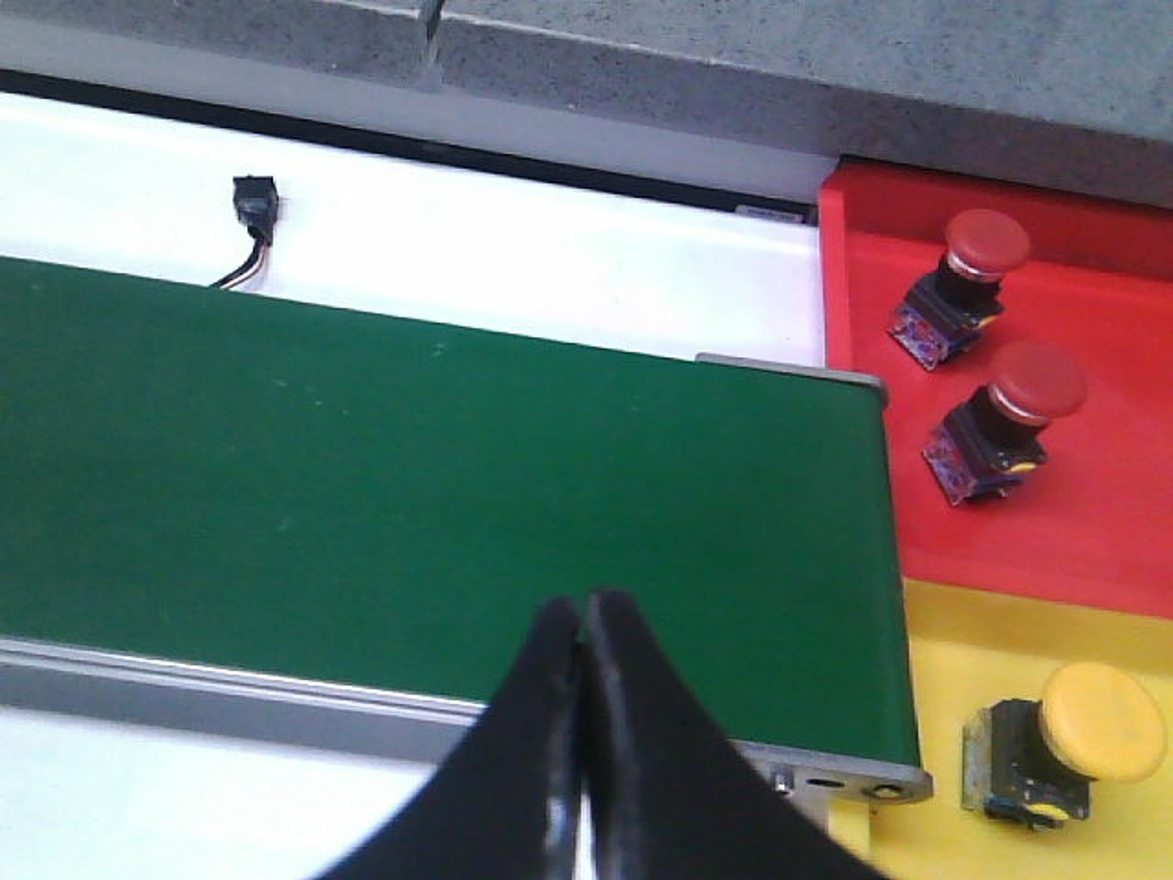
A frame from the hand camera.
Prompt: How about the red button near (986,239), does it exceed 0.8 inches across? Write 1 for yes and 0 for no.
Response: 1

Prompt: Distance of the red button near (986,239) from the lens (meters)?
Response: 0.412

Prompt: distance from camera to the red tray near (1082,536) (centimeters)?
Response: 41.4

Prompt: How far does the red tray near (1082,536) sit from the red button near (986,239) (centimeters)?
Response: 14.2

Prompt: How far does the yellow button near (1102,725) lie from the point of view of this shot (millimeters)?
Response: 283

